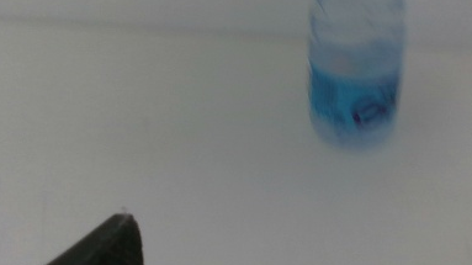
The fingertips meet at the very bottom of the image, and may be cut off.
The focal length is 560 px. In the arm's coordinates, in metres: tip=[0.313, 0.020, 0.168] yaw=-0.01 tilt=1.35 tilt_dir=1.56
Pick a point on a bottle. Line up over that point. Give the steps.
Bottle: pixel (359, 32)
Spot straight below the gripper: below the picture
Offset right in the picture: about 0.044 m
Offset up in the picture: about 0.246 m
Picture right, in the arm's axes = (cos(yaw), sin(yaw)) = (cos(-0.01), sin(-0.01)) = (1.000, -0.010)
Picture up, in the arm's axes = (-sin(yaw), cos(yaw)) = (0.010, 1.000)
Move = offset right * picture right + offset up * picture up = 0.044 * (1.000, -0.010) + 0.246 * (0.010, 1.000) = (0.046, 0.246) m
Target = tip + move = (0.313, 0.020) + (0.046, 0.246) = (0.359, 0.266) m
Distance to move = sqrt(0.046^2 + 0.246^2) = 0.250 m
Lined up before moving (within 0.02 m)? 0.250 >= 0.02, so no
